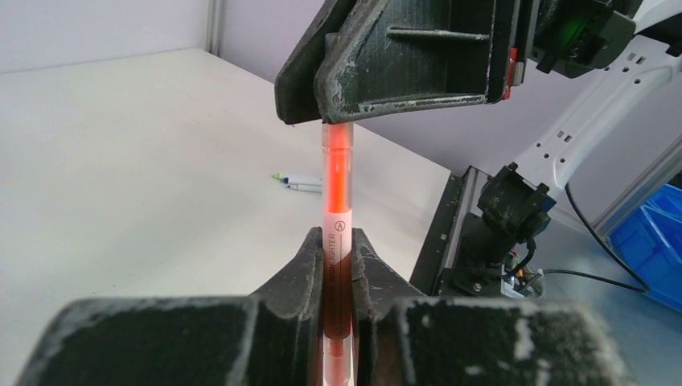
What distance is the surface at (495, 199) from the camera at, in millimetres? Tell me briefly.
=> The surface at (495, 199) appears at a camera distance of 461 millimetres.
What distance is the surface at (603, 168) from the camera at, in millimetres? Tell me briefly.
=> The surface at (603, 168) appears at a camera distance of 693 millimetres.
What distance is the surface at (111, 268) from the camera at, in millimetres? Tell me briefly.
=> The surface at (111, 268) appears at a camera distance of 343 millimetres.
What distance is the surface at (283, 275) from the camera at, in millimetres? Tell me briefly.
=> The surface at (283, 275) appears at a camera distance of 94 millimetres.
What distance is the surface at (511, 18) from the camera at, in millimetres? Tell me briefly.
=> The surface at (511, 18) appears at a camera distance of 128 millimetres.
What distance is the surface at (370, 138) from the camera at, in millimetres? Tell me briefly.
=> The surface at (370, 138) appears at a camera distance of 770 millimetres.
